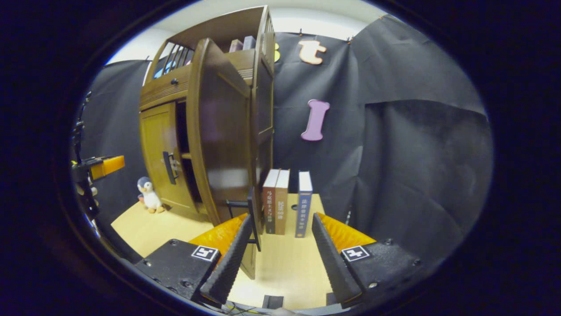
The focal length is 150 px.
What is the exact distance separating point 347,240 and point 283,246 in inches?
19.60

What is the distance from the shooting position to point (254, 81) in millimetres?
333

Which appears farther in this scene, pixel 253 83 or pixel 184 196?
pixel 184 196

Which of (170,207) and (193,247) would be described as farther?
(170,207)

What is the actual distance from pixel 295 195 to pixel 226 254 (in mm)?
796

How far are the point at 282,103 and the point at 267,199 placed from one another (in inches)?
26.99

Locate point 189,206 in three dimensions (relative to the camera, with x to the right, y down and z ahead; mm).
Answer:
(-396, 236, 492)

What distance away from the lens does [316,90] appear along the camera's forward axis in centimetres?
82.3

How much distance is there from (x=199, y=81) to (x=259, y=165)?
1.248ft

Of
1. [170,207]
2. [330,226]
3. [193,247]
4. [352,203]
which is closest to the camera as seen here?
[193,247]

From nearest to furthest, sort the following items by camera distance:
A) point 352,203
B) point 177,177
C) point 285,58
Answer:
point 177,177 → point 285,58 → point 352,203

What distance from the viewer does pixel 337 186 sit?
0.977 m

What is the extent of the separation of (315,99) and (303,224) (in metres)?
0.815

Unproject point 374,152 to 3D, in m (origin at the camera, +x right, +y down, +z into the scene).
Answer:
(0.573, -0.043, 0.731)

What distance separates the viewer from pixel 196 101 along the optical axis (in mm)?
93

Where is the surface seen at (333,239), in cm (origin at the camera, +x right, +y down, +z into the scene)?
(4.0, 6.9, 8.5)

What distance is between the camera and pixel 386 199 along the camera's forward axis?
0.585m

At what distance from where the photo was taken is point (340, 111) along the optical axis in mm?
854

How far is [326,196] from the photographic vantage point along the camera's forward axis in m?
1.006

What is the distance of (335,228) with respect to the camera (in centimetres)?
10.1

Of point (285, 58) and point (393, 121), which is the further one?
point (285, 58)

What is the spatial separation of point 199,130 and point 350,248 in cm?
15.3

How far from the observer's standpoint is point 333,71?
2.541 feet
